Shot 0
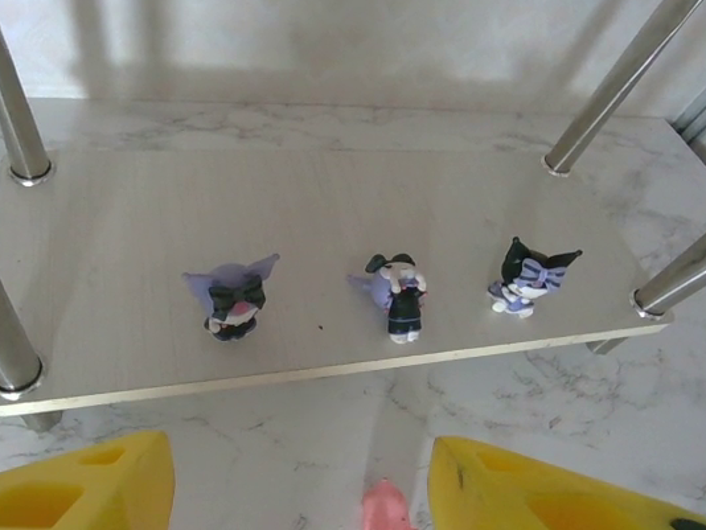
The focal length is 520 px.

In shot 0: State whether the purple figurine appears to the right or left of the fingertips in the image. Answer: left
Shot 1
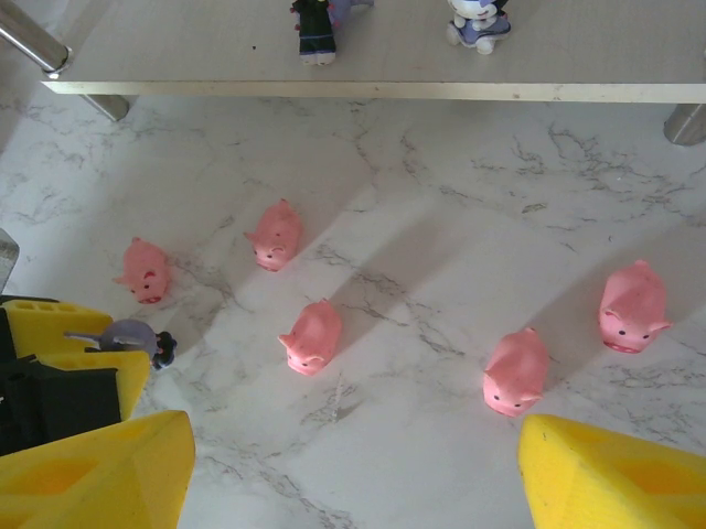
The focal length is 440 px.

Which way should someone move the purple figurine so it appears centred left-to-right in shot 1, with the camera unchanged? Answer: left
